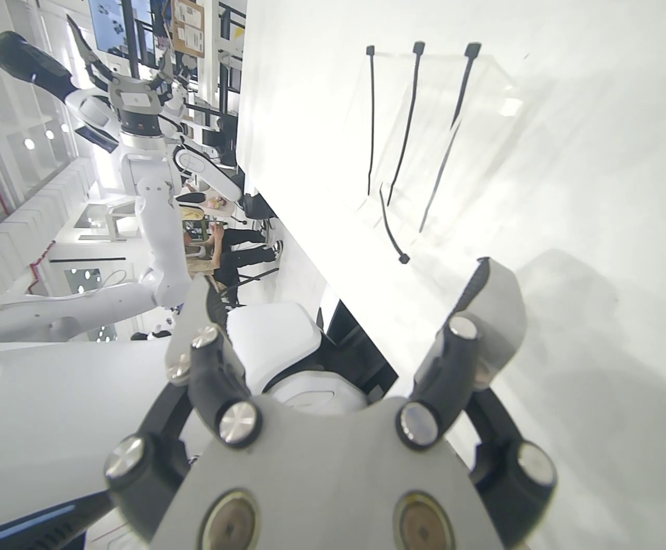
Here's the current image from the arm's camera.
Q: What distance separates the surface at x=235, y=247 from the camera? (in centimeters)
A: Approx. 259.1 cm.
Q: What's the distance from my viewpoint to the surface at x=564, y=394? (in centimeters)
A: Approx. 11.1 cm.
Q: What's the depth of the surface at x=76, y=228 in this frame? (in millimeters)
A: Approx. 4748 mm.
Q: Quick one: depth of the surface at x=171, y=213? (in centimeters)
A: Approx. 53.1 cm.
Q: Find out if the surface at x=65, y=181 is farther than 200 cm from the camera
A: Yes.
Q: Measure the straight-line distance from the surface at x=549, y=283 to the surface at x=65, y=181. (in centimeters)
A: Approx. 774.8 cm.
